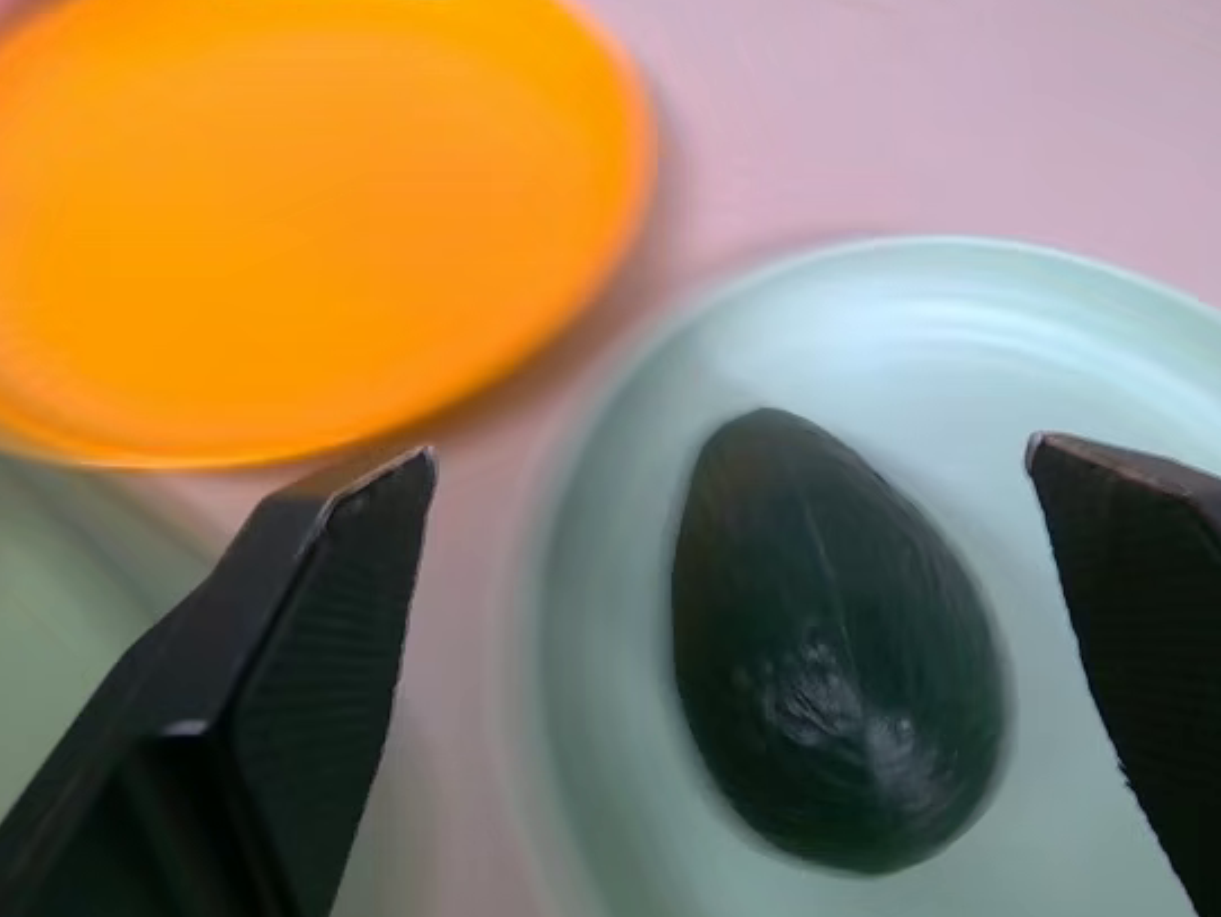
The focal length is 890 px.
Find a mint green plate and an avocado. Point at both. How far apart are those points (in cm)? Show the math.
Mint green plate: at (1109, 411), depth ≈ 20.3 cm
Avocado: at (836, 650), depth ≈ 13.2 cm
Gap in the image plane ≈ 8.6 cm
Depth gap = 20.3 - 13.2 = 7.1 cm
Distance = √(gap in the image plane² + depth gap²) = √(8.6² + 7.1²) = 11.2 cm
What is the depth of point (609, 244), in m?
0.220
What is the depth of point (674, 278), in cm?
22.8
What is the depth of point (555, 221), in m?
0.240
